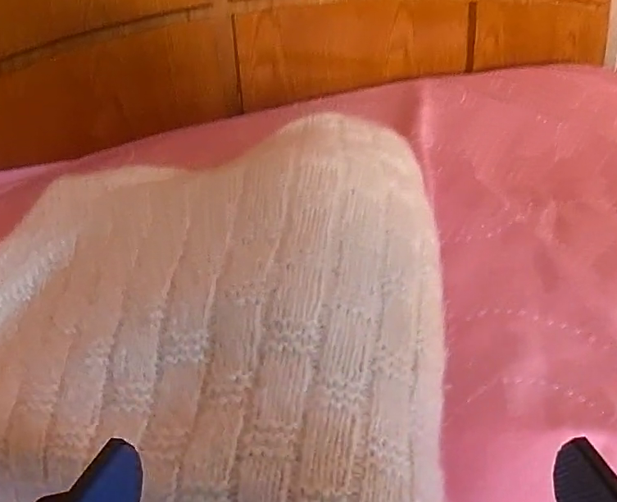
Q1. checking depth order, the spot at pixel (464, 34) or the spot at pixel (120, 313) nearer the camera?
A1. The spot at pixel (120, 313)

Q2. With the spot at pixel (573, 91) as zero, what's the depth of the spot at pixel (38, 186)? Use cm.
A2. Approx. -13.1 centimeters

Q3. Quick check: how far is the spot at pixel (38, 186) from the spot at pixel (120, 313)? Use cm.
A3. Approx. 38.6 centimeters

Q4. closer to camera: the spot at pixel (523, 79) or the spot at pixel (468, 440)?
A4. The spot at pixel (468, 440)

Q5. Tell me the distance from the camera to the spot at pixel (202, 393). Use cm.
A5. Approx. 15.7 centimeters

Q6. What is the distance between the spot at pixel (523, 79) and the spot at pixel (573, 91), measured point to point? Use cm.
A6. Approx. 7.5 centimeters

